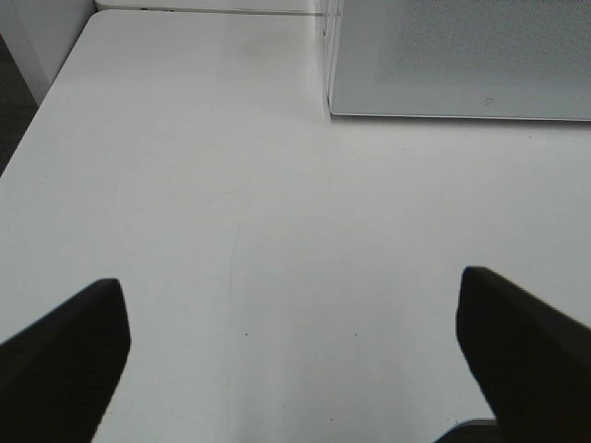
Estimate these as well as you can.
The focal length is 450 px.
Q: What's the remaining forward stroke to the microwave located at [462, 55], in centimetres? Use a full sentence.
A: Only counting the approach direction, the microwave located at [462, 55] is forward of the fingertip plane by 39.4 centimetres.
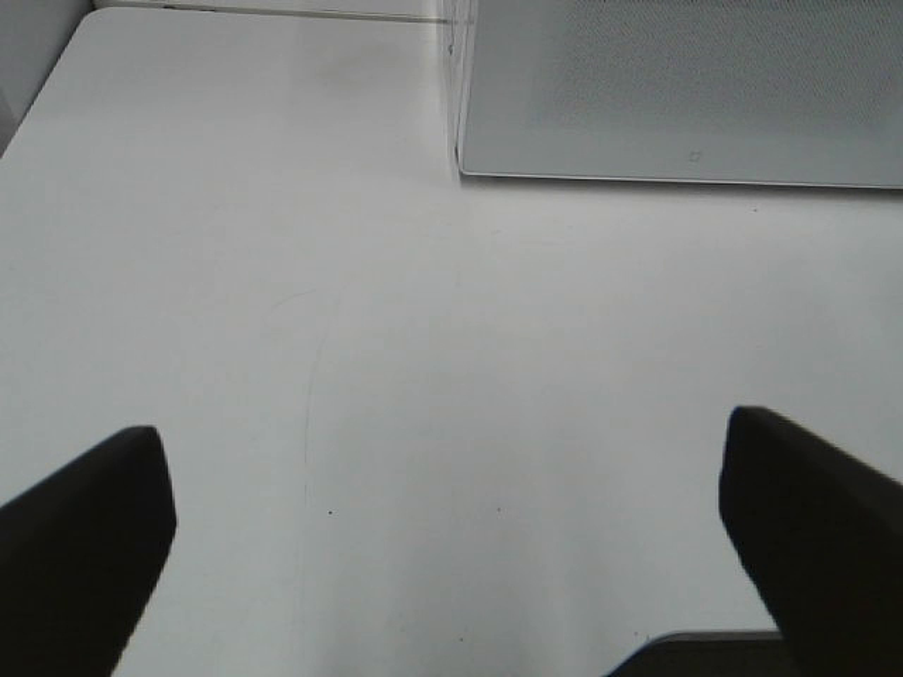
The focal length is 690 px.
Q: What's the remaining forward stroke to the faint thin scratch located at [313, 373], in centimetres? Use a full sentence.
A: Only counting the approach direction, the faint thin scratch located at [313, 373] is forward of the fingertip plane by 28.8 centimetres.
